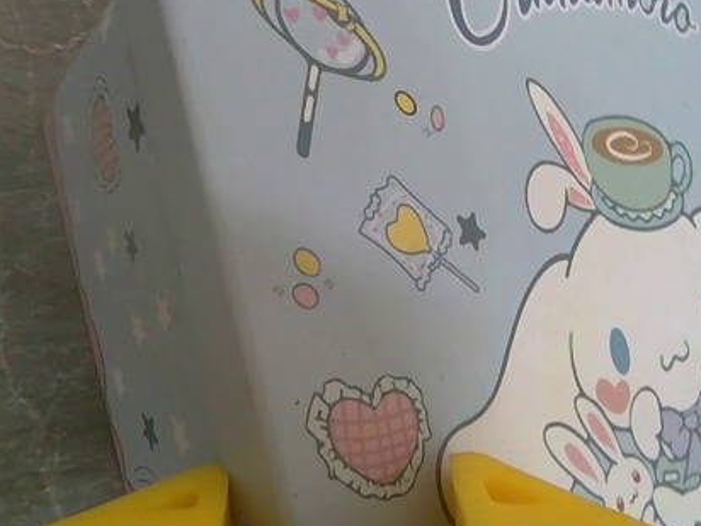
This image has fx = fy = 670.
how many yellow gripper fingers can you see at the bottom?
two of them

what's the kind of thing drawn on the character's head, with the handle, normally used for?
drinking hot drinks

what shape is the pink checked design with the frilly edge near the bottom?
it's shaped like a heart.

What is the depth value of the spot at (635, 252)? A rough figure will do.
0.12 meters

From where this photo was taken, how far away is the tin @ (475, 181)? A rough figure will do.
0.10 meters

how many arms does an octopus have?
an octopus has eight arms.

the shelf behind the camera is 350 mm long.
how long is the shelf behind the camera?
the shelf is 350 mm long.

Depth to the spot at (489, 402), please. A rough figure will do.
0.10 meters

